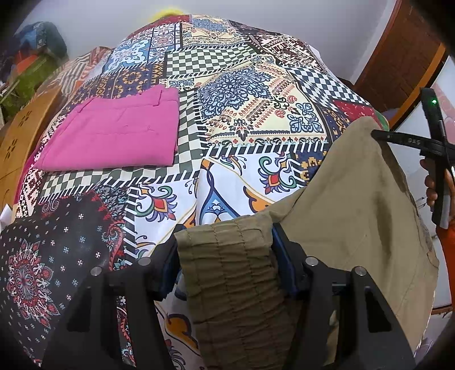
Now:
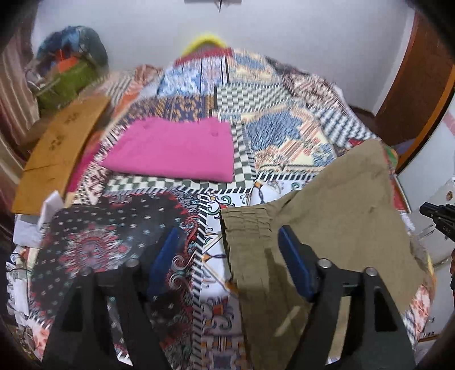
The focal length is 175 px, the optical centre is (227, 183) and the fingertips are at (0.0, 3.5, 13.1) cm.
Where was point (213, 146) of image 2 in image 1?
[152, 119]
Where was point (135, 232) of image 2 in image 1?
[56, 251]
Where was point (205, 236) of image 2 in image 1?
[137, 248]
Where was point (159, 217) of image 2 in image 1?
[79, 228]
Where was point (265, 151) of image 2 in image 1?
[220, 116]
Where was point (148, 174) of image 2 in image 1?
[76, 169]
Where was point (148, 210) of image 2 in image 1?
[68, 218]
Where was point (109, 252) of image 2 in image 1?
[36, 278]
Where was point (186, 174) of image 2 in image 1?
[115, 162]
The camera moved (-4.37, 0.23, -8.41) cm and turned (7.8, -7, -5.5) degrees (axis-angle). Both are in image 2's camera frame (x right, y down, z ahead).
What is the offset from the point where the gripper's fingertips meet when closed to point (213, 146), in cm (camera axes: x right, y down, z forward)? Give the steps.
Match in image 1: (152, 119)
Lens distortion: too large to triangulate
Depth by eye ≈ 31.8 cm
Right of the camera ≈ -2.7 cm
Down from the camera ≈ -6.9 cm
Offset = (right, down, depth) − fingertips = (-2.7, -6.9, 31.8) − (0.0, 3.5, 13.1) = (-2.7, -10.4, 18.7) cm
Would closing now pinch that exact spot? no
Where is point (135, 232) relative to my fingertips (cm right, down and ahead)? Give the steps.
Match in image 1: (56, 251)
Lens distortion: too large to triangulate
Depth by eye ≈ 18.9 cm
Right of the camera ≈ -11.4 cm
Down from the camera ≈ 6.1 cm
Offset = (right, down, depth) − fingertips = (-11.4, 6.1, 18.9) − (0.0, 3.5, 13.1) = (-11.4, 2.6, 5.8) cm
Would closing now pinch that exact spot? no
